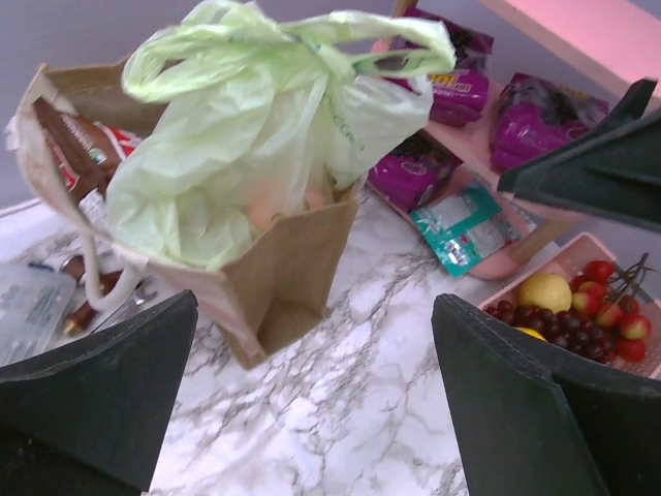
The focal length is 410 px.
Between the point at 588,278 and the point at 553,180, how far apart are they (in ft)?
1.734

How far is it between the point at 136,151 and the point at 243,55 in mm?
125

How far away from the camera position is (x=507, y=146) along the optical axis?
0.480 metres

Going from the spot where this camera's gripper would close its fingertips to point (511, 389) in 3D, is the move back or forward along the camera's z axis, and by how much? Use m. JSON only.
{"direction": "back", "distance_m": 0.063}

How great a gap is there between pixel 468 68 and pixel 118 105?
0.418 meters

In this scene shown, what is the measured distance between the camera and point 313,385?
1.711 ft

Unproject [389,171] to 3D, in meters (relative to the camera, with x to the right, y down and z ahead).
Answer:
(0.090, -0.129, 0.639)

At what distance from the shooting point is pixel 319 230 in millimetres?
375

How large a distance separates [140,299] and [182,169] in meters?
0.293

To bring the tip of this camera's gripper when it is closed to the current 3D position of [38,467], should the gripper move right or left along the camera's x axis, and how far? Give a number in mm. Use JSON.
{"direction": "left", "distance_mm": 44}

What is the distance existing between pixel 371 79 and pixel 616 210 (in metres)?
0.170

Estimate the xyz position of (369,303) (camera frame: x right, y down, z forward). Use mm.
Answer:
(54, 75, 602)

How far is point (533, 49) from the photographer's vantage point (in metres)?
0.632

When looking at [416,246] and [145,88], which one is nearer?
[145,88]

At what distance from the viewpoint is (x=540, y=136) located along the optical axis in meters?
0.469

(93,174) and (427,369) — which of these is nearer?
(93,174)

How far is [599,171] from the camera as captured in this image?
21.4cm

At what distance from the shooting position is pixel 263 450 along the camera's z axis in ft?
1.543

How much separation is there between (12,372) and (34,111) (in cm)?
41.2

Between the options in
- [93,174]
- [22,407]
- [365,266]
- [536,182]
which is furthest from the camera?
[365,266]

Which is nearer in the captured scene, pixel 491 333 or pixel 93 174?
pixel 491 333

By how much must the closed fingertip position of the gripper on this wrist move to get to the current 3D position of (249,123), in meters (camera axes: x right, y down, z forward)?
(-0.052, -0.109, 0.133)

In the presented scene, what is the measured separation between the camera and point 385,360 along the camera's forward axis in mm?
561

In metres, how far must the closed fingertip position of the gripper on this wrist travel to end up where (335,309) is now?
0.440

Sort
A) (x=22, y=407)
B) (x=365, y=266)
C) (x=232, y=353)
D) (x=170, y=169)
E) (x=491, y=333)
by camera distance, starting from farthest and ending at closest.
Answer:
(x=365, y=266)
(x=232, y=353)
(x=170, y=169)
(x=491, y=333)
(x=22, y=407)

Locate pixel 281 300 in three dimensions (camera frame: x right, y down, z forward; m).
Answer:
(-0.067, 0.061, 0.522)

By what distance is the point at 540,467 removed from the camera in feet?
0.248
